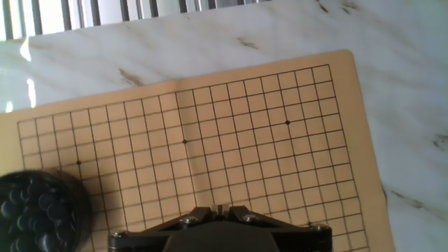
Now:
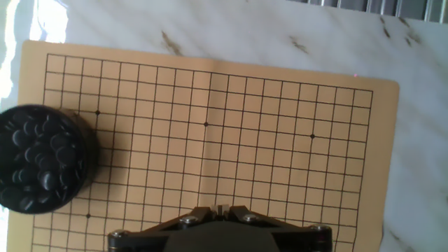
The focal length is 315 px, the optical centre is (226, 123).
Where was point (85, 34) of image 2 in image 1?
[47, 93]
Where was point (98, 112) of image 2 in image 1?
[79, 162]
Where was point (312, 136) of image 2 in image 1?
[287, 122]
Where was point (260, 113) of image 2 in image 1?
[232, 115]
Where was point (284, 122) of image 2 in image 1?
[257, 117]
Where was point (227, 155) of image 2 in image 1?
[214, 164]
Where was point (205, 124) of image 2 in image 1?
[184, 141]
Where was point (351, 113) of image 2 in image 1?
[315, 90]
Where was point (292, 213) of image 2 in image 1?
[292, 201]
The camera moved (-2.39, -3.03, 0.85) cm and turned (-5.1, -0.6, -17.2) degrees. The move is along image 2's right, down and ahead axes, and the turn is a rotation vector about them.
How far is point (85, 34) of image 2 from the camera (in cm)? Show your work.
Match in image 1: (47, 93)
Lens distortion: small
Without the rotation = (47, 93) rotated by (5.1, 0.6, 17.2) degrees = (69, 13)
Disparity in y = 13 - 34 = -21 px
Pixels from centre = 13 - 123 = -110 px
Depth = (focal length × move down - pixels from centre × move ahead) / disparity = (315 × (-3.03) - (-110) × 0.85) / (-21) = (-954.45 - (-93.5)) / (-21) = -860.95 / (-21) = 41.0 cm
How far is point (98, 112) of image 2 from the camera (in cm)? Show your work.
Match in image 1: (79, 162)
Lens distortion: small
Without the rotation = (79, 162) rotated by (5.1, 0.6, 17.2) degrees = (82, 90)
Disparity in y = 90 - 112 = -22 px
Pixels from centre = 90 - 123 = -33 px
Depth = (focal length × move down - pixels from centre × move ahead) / disparity = (315 × (-3.03) - (-33) × 0.85) / (-22) = (-954.45 - (-28.05)) / (-22) = -926.4 / (-22) = 42.1 cm
